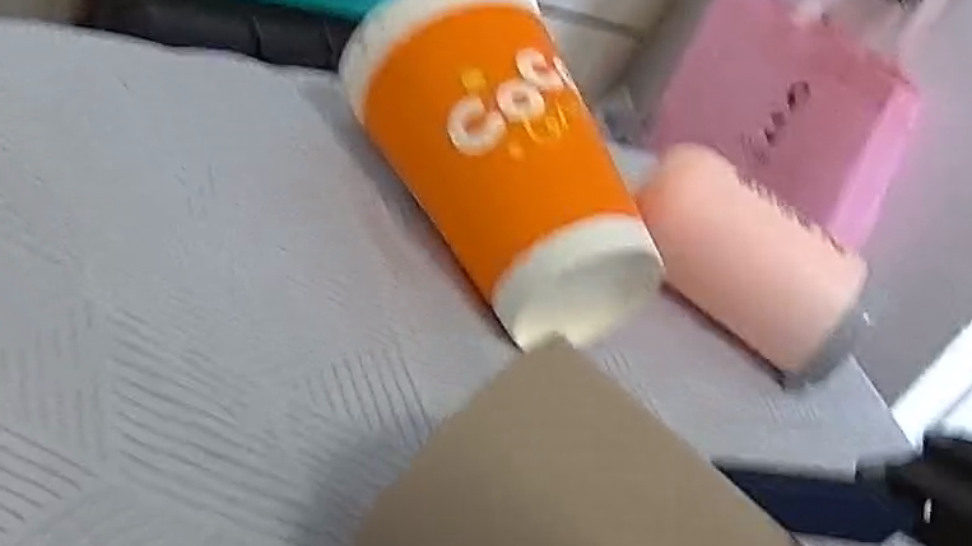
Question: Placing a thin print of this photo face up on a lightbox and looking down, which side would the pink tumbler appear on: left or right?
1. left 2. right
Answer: 2

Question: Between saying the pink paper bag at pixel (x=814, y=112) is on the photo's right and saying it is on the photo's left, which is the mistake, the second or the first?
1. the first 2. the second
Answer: 2

